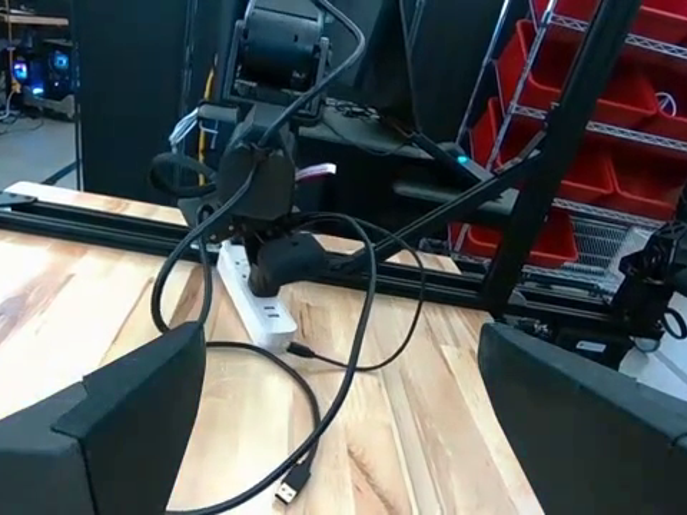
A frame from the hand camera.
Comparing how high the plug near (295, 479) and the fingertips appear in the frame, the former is lower.
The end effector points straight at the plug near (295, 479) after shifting 2 cm left and 23 cm down.
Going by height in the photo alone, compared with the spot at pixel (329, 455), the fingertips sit higher.
